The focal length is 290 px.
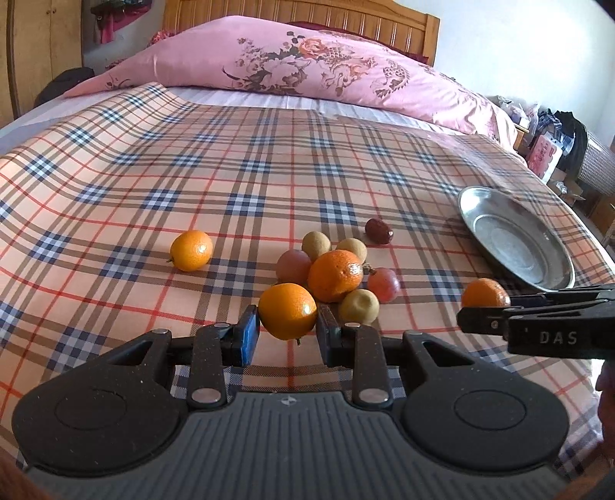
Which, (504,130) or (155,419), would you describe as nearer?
(155,419)

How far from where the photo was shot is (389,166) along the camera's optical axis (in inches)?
16.57

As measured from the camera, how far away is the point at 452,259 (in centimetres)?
27.3

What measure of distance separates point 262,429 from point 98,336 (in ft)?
0.569

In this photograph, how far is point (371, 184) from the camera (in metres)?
0.367

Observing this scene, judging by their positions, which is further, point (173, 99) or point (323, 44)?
point (323, 44)

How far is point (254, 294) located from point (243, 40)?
79.7 centimetres

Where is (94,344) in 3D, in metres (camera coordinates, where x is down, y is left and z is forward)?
(0.069, 0.137, 0.154)

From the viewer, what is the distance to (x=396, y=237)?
0.951ft

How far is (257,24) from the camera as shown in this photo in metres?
0.714

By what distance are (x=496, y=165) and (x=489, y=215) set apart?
0.250 m

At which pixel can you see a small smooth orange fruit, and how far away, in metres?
(287, 310), 0.135 metres

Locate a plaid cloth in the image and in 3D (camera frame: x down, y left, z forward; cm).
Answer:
(269,173), at (-9.1, 3.0, 36.6)

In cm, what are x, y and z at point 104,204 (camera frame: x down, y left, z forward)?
(-4.6, 21.9, 27.9)

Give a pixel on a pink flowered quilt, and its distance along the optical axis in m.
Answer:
[308,65], 0.713 m

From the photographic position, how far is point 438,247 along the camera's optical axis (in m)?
0.285

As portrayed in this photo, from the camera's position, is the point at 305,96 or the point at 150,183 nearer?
the point at 150,183

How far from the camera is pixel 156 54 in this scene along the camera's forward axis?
654 mm

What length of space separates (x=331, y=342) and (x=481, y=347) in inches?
6.53

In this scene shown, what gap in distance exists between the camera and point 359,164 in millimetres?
407
